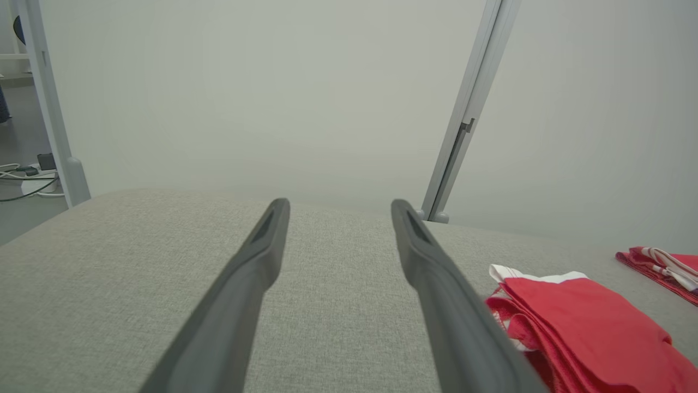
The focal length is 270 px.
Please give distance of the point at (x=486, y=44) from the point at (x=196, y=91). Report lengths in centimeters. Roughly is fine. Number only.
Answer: 67
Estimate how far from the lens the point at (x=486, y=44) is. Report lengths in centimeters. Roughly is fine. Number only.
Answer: 57
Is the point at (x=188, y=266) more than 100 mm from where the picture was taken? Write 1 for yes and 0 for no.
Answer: 1
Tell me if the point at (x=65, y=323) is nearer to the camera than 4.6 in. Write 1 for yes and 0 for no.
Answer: 0
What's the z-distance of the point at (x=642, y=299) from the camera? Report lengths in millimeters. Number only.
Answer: 323
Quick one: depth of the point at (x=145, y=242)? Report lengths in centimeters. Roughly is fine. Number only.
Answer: 30
